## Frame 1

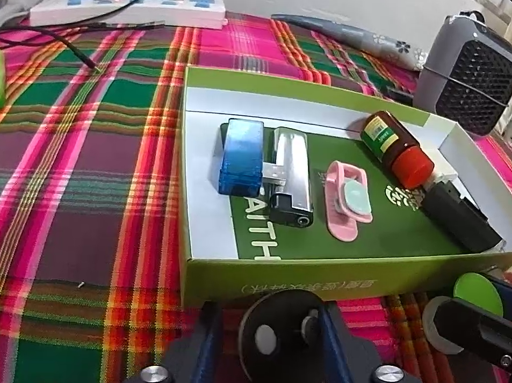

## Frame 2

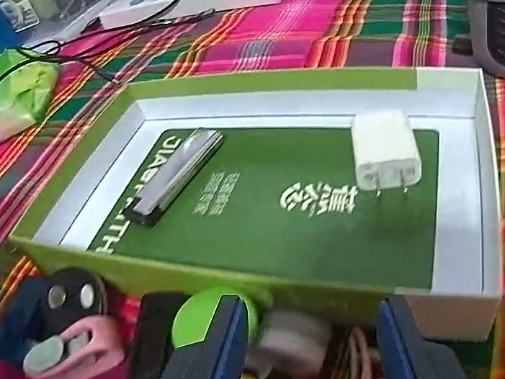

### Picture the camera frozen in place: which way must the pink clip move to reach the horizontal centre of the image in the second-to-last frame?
left

